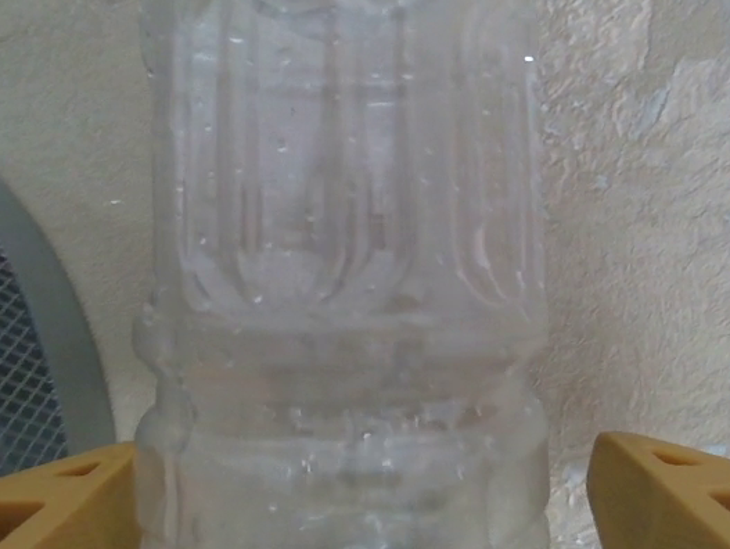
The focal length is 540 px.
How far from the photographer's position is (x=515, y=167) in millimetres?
114

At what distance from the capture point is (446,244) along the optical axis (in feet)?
0.362

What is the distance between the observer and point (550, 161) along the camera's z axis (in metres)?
0.113

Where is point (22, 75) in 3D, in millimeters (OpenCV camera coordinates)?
(-88, -51, 136)

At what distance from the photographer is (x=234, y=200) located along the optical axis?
113 mm

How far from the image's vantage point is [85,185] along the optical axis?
13.3 centimetres

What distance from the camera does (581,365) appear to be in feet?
0.370

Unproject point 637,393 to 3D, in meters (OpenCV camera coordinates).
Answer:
(0.056, 0.024, 0.111)

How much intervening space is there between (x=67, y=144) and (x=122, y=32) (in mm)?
31

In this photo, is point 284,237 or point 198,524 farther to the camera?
point 284,237

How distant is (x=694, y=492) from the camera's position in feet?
0.225

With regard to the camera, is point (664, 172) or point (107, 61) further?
point (107, 61)

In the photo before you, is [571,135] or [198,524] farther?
[571,135]

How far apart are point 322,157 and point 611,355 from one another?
0.239 ft

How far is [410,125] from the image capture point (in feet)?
0.370

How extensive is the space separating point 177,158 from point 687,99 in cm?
10.8

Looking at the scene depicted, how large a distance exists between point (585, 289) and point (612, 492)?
1.65 inches

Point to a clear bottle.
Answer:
(345, 211)
